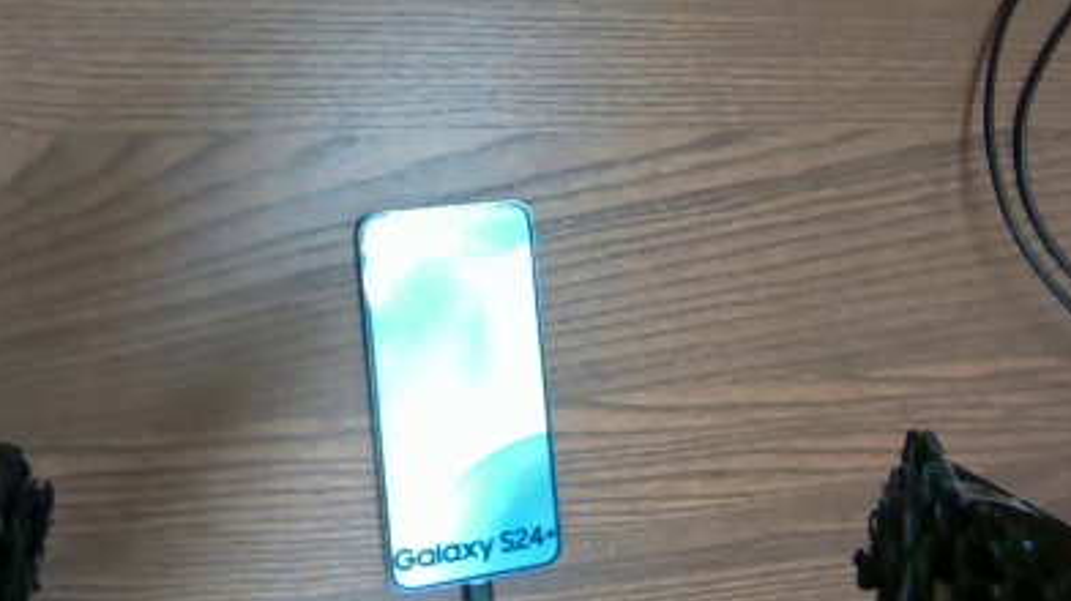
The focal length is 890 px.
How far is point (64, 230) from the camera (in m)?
0.351
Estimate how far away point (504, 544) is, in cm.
37.5
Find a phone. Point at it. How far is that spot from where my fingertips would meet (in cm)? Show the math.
Where the fingertips would meet: at (463, 496), depth ≈ 9.5 cm
Phone: at (449, 258), depth ≈ 37.8 cm
Forward = object depth − fingertip depth = 37.8 − 9.5 = 28.3 cm
Right of the fingertips ≈ -0.9 cm
Down from the fingertips ≈ -0.1 cm
Straight-line distance = √(forward² + right² + down²) = √(28.3² + (-0.9)² + (-0.1)²) = 28.3 cm
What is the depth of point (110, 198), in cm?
35.5
